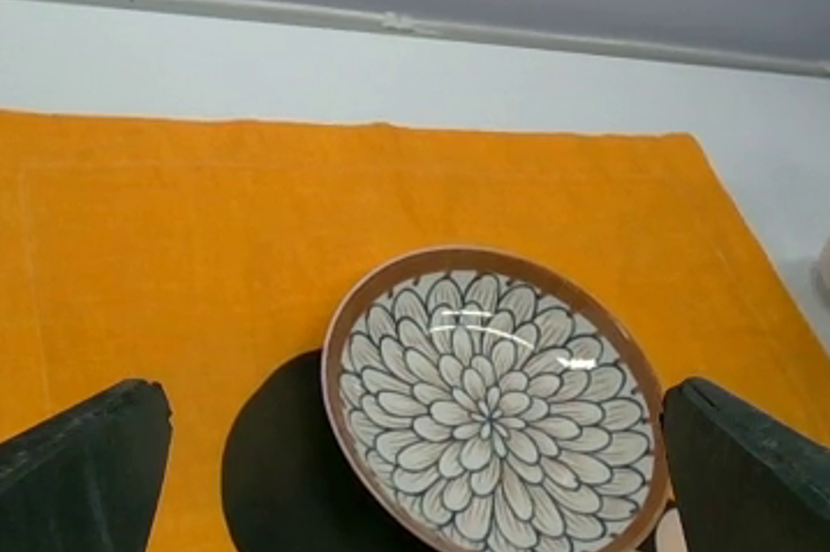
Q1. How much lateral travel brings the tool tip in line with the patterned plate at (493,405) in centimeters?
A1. 3.1 to the right

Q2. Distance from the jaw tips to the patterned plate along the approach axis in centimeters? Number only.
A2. 19.4

